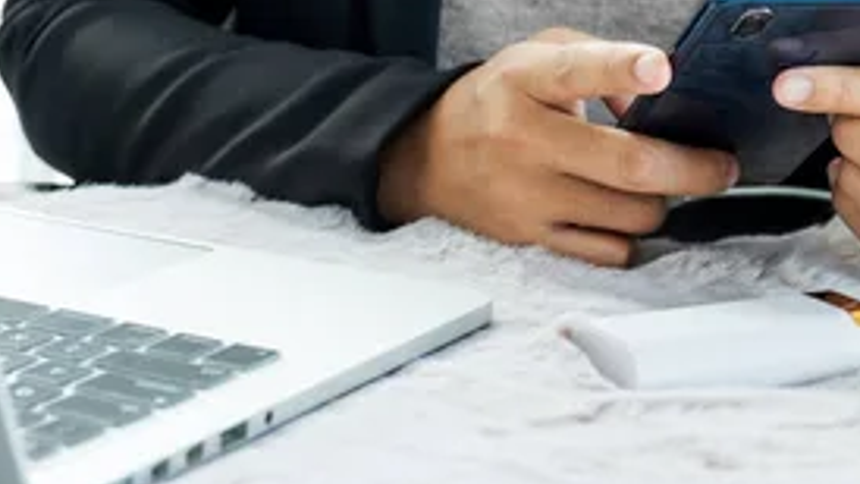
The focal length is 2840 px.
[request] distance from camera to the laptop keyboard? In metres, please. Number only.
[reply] 0.908
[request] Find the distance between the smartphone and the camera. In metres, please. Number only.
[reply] 1.028
